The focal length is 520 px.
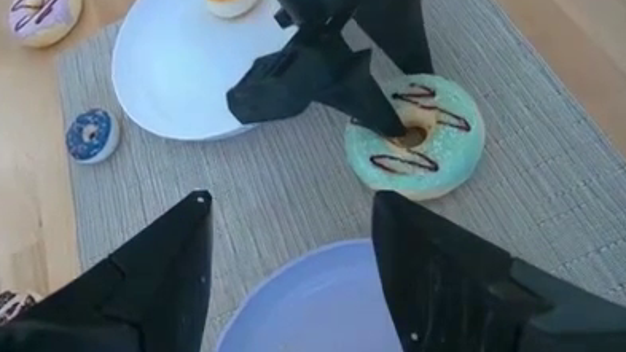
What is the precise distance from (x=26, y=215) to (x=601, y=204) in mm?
427

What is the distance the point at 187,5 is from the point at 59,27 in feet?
0.475

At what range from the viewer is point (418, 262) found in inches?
3.42

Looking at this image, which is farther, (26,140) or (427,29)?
(26,140)

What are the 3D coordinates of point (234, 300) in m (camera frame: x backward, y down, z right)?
(-0.350, 0.083, -0.053)

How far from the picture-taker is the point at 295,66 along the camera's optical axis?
0.854 feet

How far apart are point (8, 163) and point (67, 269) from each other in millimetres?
141

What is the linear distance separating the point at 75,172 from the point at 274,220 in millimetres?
193

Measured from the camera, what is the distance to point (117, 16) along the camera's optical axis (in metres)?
0.490

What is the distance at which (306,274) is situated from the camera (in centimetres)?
32.4

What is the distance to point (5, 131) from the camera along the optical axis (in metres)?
0.476

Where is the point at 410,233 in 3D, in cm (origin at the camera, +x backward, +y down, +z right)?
(-8.9, 0.9, 1.6)

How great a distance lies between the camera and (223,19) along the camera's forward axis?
1.431 feet

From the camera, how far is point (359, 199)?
35.1cm

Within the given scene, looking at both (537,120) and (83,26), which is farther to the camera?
(83,26)

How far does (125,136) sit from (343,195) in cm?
20.1

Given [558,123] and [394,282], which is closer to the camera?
[394,282]

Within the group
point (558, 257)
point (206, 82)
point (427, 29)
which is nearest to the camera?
point (558, 257)

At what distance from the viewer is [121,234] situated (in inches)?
15.51

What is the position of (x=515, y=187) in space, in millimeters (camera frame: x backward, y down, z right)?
(-328, 6, 120)

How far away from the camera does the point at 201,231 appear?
0.087 meters

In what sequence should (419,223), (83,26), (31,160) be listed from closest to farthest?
(419,223)
(31,160)
(83,26)

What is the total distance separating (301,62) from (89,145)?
0.239 m
